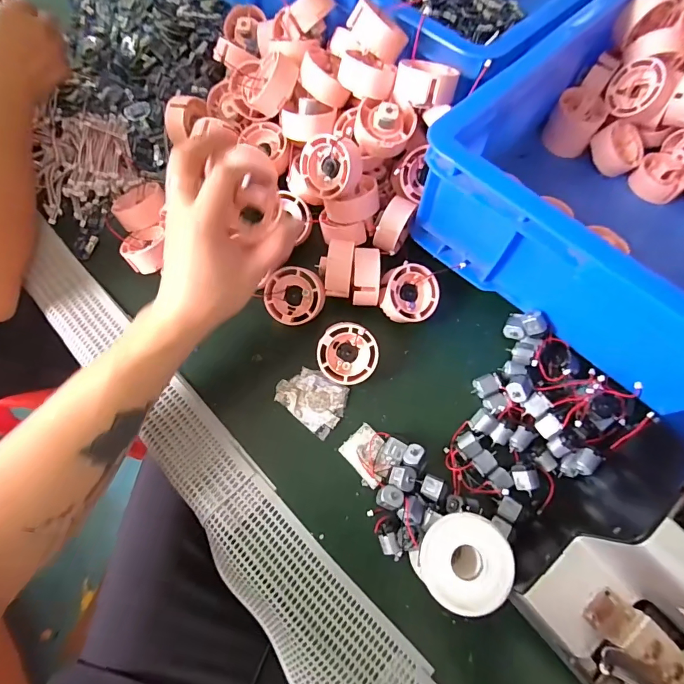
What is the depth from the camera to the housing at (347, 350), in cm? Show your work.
Edges: (347, 322), (347, 386)
True size parallel to the image plane ≈ 6.0 cm
Size in pixels = 386 - 322 = 64 px
Focal length ≈ 420 px
Distance from the camera = focal length * true size / size in pixels = 420 * 6.0 / 64 = 39.4 cm
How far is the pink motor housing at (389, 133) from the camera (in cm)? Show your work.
Edges: (353, 128), (416, 128)
True size parallel to the image plane ≈ 5.8 cm
Size in pixels = 416 - 353 = 63 px
Distance from the camera = focal length * true size / size in pixels = 420 * 5.8 / 63 = 38.7 cm
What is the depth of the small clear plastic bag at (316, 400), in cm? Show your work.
Edges: (281, 380), (336, 426)
True size parallel to the image plane ≈ 6.8 cm
Size in pixels = sqrt((336 - 281)^2 + (426 - 380)^2) = 72 px
Distance from the camera = focal length * true size / size in pixels = 420 * 6.8 / 72 = 39.7 cm
